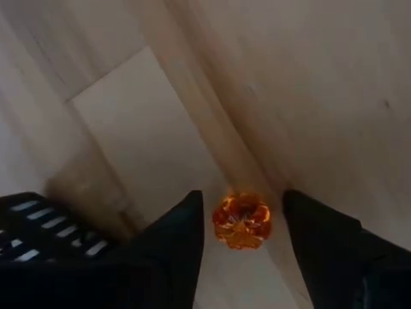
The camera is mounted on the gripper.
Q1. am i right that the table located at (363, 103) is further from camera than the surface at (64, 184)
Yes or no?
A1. no

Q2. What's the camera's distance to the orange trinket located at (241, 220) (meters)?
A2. 0.102 m

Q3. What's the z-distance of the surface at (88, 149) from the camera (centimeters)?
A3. 12.0 cm

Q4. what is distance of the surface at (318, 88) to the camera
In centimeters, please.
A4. 9.0 cm

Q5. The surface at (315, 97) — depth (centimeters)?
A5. 9.2 cm

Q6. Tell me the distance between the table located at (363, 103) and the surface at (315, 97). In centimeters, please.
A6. 1.6 cm

